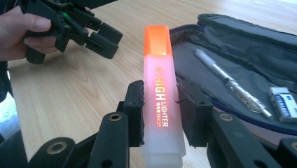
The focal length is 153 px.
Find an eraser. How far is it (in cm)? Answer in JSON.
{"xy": [284, 105], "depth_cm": 16.9}
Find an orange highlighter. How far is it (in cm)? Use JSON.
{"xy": [160, 101], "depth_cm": 9.2}
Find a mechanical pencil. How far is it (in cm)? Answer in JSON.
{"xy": [231, 82], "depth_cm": 20.1}
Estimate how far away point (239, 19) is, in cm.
31.1
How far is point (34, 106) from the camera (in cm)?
21.4
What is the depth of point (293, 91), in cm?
19.3
